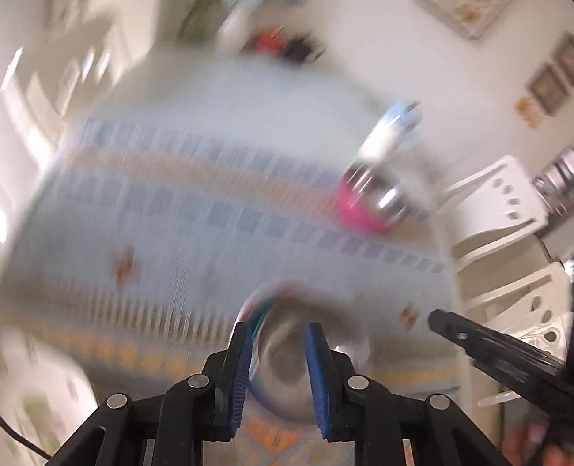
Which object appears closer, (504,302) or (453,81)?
(504,302)

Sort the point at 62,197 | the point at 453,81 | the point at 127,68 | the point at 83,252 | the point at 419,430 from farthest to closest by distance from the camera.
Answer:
the point at 453,81, the point at 127,68, the point at 62,197, the point at 83,252, the point at 419,430

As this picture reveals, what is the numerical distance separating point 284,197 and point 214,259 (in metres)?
0.152

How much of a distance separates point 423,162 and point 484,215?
0.384 m

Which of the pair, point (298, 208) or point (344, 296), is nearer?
point (344, 296)

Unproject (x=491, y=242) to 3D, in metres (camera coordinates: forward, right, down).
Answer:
(0.871, 0.829, 0.012)

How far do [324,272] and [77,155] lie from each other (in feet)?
1.396

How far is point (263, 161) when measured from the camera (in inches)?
17.44

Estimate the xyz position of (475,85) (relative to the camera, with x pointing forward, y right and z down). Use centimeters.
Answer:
(77.8, 75.6, -61.7)

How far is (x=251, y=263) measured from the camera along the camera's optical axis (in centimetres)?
33.4

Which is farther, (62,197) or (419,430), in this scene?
(62,197)

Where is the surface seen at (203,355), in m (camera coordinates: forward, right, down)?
(0.254, -0.088, 0.127)

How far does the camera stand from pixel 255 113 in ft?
1.705

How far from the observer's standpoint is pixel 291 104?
1.934 feet

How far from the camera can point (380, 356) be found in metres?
0.323

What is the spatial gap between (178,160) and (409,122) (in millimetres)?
438

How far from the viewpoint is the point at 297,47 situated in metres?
0.715

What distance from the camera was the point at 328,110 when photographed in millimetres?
640

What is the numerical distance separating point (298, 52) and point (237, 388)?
0.911 meters

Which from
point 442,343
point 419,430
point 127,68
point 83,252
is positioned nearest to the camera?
point 419,430

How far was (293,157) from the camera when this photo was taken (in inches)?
18.73

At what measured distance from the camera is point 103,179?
0.320 m

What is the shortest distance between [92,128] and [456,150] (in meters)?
1.348
